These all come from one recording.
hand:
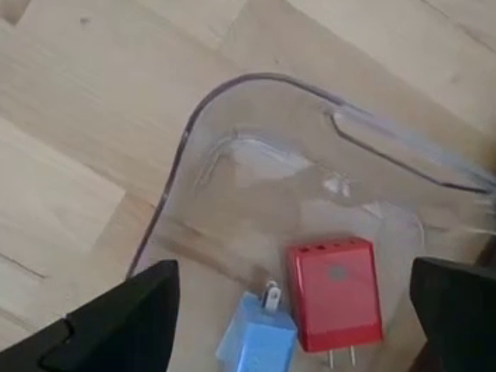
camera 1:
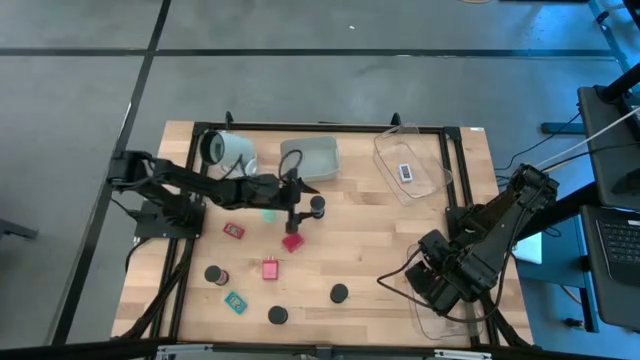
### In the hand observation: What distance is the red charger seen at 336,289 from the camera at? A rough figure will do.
255 mm.

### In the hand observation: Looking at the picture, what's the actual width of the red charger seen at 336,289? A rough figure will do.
49 mm.

